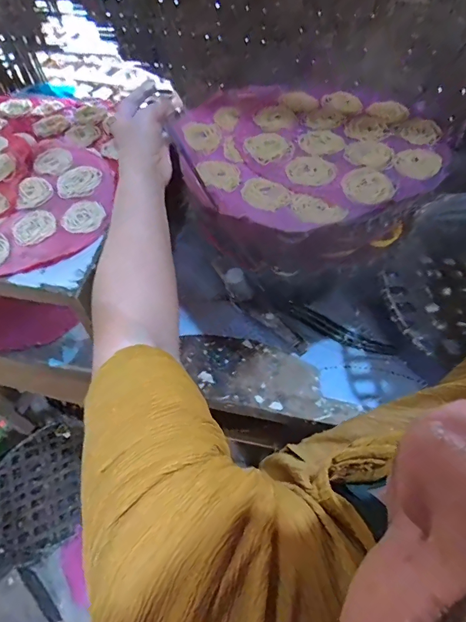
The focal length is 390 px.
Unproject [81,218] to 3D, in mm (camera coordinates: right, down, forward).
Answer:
(-254, -154, 651)

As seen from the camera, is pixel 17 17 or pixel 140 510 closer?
pixel 140 510

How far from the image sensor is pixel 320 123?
2.102 feet

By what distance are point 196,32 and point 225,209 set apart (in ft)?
2.133

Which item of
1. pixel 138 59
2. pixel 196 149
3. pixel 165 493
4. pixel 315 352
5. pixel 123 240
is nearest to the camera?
pixel 165 493

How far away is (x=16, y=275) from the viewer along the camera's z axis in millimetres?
594

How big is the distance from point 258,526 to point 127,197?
11.95 inches

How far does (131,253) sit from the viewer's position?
347 millimetres

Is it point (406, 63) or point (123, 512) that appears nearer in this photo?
point (123, 512)

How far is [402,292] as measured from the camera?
0.607m

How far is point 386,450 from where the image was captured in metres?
0.246

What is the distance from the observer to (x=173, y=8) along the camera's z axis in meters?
0.893

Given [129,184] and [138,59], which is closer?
[129,184]

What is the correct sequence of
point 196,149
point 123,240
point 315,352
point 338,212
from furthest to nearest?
point 315,352
point 196,149
point 338,212
point 123,240

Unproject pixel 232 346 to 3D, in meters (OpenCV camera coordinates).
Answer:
(-0.002, 0.072, 0.794)

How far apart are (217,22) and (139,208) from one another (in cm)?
75.4

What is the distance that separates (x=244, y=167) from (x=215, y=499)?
0.502 metres

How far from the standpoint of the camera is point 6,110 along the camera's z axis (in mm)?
873

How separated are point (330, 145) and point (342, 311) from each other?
34.8 centimetres

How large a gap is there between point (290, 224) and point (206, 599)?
1.410ft

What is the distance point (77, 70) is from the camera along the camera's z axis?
4.168 feet

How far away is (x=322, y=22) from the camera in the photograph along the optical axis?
32.47 inches

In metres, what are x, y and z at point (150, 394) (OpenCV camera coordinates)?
(-0.052, 0.053, 0.245)
